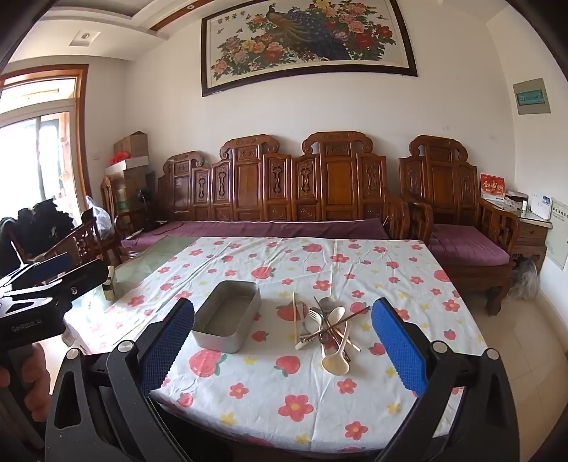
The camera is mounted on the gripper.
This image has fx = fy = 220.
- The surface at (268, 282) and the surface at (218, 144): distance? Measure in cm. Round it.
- 152 cm
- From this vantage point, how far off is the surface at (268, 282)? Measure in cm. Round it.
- 67 cm
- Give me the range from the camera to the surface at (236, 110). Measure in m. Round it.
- 1.58 m
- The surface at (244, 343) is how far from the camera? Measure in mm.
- 443 mm
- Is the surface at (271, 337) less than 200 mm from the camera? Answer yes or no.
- No
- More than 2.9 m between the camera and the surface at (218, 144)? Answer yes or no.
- No
